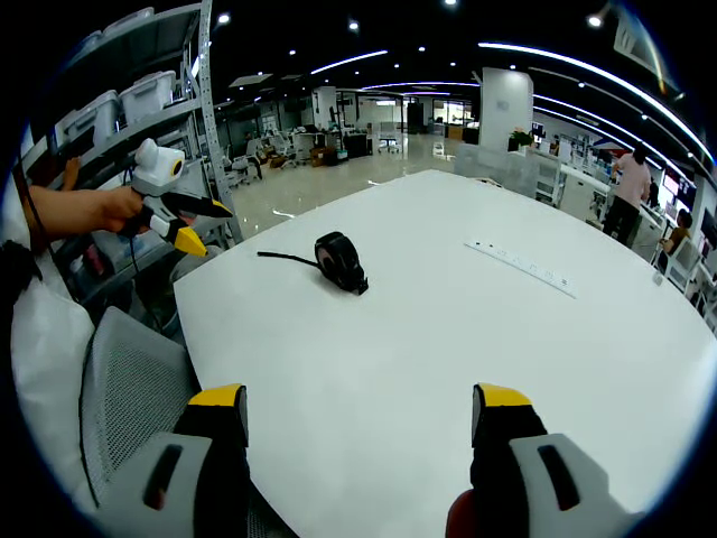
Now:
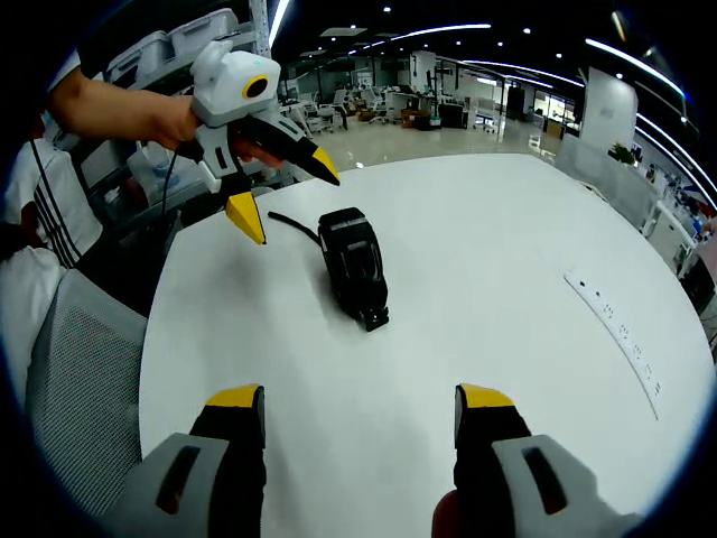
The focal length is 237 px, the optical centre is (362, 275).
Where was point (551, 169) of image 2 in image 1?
[449, 176]
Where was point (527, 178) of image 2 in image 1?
[429, 190]
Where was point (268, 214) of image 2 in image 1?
[257, 253]
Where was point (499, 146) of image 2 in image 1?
[404, 163]
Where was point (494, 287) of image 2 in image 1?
[420, 259]
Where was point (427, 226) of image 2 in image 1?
[370, 239]
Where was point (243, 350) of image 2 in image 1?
[290, 328]
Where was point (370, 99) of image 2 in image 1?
[279, 144]
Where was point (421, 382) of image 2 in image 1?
[399, 308]
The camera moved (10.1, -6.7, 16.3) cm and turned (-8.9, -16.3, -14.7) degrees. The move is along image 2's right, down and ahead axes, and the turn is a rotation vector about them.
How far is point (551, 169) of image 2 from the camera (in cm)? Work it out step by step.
Match in image 1: (449, 176)
Lens distortion: too large to triangulate
Estimated depth ≈ 56.6 cm
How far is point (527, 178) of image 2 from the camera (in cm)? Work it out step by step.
Match in image 1: (429, 190)
Lens distortion: too large to triangulate
Estimated depth ≈ 47.8 cm
